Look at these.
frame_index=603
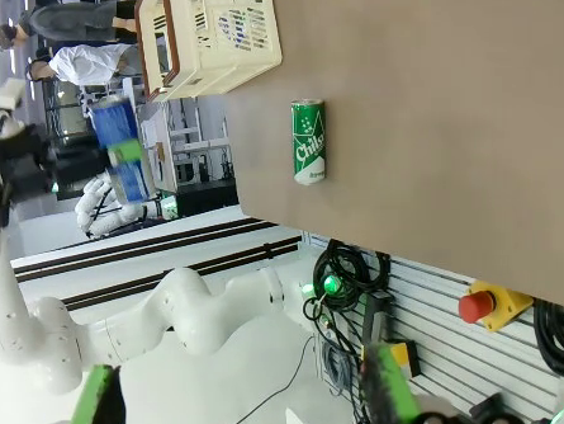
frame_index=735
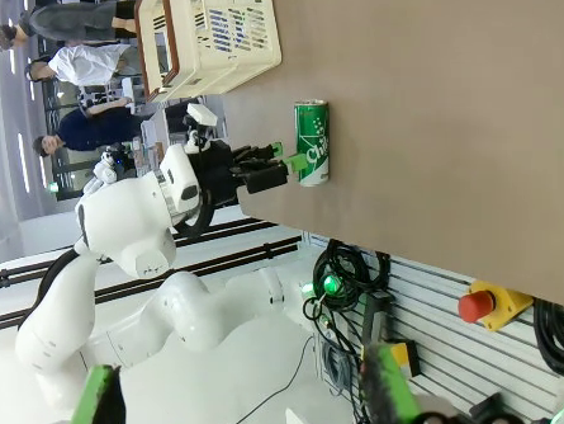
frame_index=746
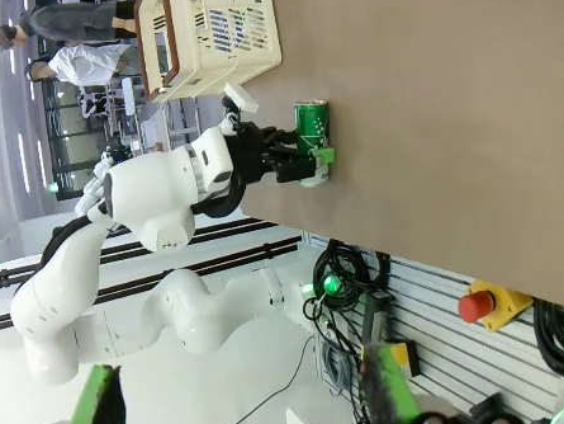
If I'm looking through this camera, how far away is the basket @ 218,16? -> The photo places the basket @ 218,16 at a depth of 762 mm.
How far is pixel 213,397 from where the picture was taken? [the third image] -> Along the camera's viewing axis, pixel 213,397 is 1938 mm out.
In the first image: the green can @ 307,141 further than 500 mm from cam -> yes
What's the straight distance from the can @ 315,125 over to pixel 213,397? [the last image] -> The real-world distance between the can @ 315,125 and pixel 213,397 is approximately 1607 mm.
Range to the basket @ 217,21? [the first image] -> The camera's distance to the basket @ 217,21 comes out to 762 mm.
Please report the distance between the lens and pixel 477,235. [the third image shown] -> Seen from the camera, pixel 477,235 lies at a depth of 476 mm.
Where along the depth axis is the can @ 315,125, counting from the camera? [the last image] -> The can @ 315,125 sits 713 mm from the camera.
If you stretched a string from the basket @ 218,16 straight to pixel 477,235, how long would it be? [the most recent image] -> As the crow flies, the basket @ 218,16 to pixel 477,235 is 573 mm.
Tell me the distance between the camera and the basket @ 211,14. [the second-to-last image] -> Measured from the camera, the basket @ 211,14 is 755 mm away.
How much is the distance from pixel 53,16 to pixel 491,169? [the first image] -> The straight-line distance between pixel 53,16 and pixel 491,169 is 3266 mm.
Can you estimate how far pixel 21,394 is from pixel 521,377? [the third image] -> The distance of pixel 521,377 from pixel 21,394 is about 1775 mm.
